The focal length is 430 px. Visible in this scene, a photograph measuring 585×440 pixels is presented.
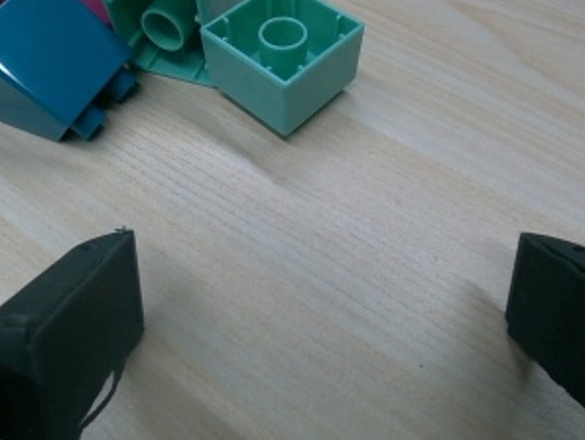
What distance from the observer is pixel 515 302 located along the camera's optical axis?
0.282ft

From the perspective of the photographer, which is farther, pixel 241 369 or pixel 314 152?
pixel 314 152

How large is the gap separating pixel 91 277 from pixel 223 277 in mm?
42

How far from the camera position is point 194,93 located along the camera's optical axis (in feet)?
0.44

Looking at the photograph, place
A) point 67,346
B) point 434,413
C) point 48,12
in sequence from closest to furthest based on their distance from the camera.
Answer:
point 67,346
point 434,413
point 48,12

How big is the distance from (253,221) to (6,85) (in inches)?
2.82

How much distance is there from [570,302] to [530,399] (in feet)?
0.11

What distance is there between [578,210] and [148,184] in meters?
0.12

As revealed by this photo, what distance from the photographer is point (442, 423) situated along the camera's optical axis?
0.09m

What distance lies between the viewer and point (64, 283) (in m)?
0.06

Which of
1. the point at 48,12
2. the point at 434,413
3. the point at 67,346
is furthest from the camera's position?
the point at 48,12

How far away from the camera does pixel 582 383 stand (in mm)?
69

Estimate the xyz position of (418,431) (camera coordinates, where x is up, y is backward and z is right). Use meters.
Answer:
(-0.044, -0.090, 0.026)

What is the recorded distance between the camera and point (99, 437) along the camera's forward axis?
0.09m

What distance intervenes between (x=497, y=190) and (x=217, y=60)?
3.37 inches

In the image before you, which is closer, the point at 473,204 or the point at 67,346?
the point at 67,346

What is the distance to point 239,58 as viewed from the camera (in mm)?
111

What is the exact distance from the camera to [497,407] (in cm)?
9.2

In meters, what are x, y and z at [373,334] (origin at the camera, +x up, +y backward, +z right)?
(-0.027, -0.099, 0.019)

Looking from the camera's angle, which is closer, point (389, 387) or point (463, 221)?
point (389, 387)

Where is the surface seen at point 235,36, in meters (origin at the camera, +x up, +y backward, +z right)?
(0.052, -0.122, -0.016)

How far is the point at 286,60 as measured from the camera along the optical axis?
4.53 inches

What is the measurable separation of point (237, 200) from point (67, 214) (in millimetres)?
46
